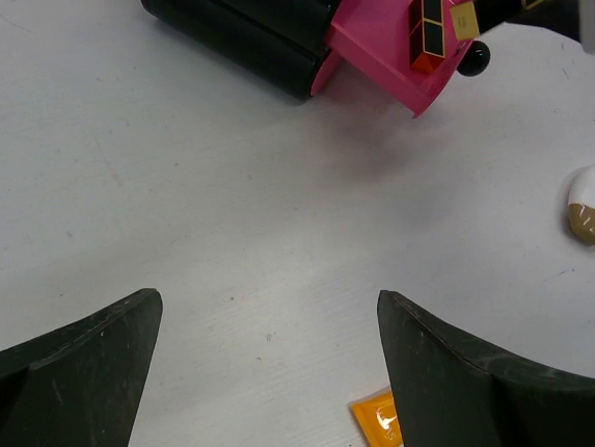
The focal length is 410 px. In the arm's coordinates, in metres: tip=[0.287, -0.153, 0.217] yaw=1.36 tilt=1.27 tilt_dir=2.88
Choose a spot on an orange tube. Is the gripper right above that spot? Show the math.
Orange tube: at (375, 424)
Spot straight below the gripper: (237, 363)
Error right in the image ≈ 0.110 m
Error up in the image ≈ -0.046 m
Image right, in the arm's axes = (cos(yaw), sin(yaw)) = (cos(1.36), sin(1.36)) = (0.209, 0.978)
Image up, in the arm's axes = (-sin(yaw), cos(yaw)) = (-0.978, 0.209)
Move = error right * image right + error up * image up = 0.110 * (0.209, 0.978) + (-0.046) * (-0.978, 0.209) = (0.068, 0.098) m
New position = tip + move = (0.287, -0.153) + (0.068, 0.098) = (0.355, -0.055) m
Length of the move = sqrt(0.068^2 + 0.098^2) = 0.119 m
Lined up (within 0.02 m)? 0.119 >= 0.02, so no
